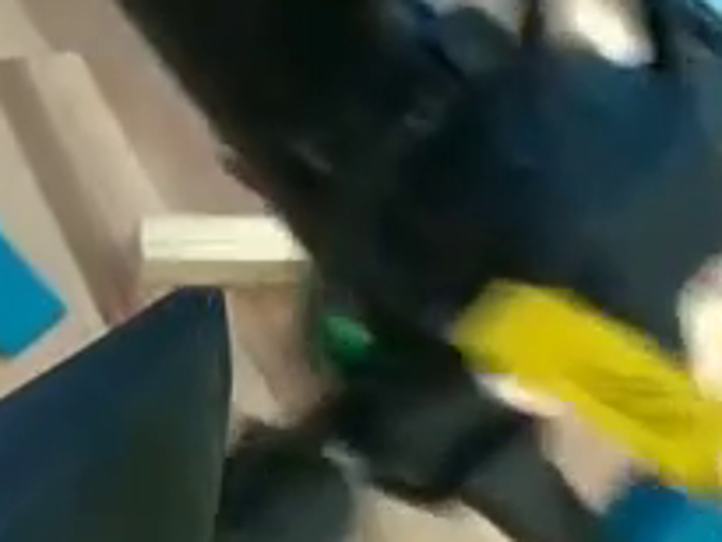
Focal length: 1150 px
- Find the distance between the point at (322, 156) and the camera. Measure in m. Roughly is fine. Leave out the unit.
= 0.22
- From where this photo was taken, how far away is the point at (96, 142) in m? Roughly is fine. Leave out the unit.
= 0.49
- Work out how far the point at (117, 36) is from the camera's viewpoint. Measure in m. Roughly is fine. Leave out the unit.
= 0.54
